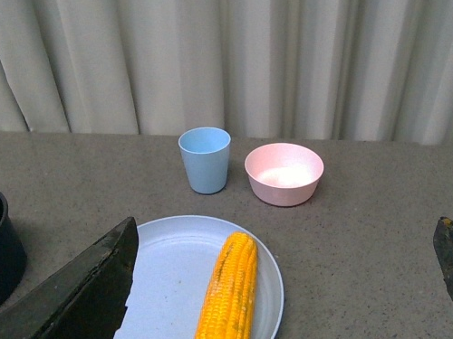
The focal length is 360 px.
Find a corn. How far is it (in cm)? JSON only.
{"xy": [226, 319], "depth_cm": 32.3}
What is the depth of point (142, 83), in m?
0.683
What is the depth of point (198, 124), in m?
0.707
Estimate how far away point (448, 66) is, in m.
0.624
